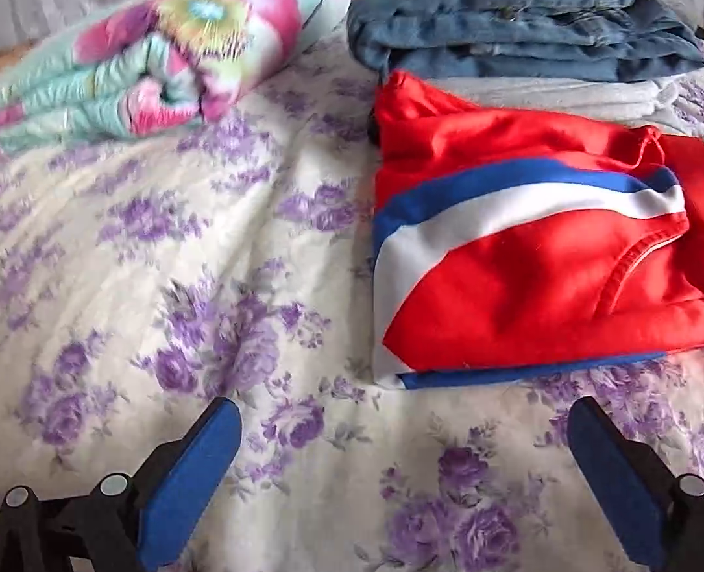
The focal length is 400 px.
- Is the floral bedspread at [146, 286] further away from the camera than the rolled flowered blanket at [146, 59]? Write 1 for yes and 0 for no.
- 0
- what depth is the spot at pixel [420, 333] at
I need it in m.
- 0.135 meters.
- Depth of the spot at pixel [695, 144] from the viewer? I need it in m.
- 0.165 meters.
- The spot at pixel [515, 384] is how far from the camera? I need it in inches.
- 5.3 inches.
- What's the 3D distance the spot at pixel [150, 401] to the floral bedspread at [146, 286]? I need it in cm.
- 5.2 centimeters.
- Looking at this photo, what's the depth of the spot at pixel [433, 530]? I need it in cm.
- 10.1 centimeters.
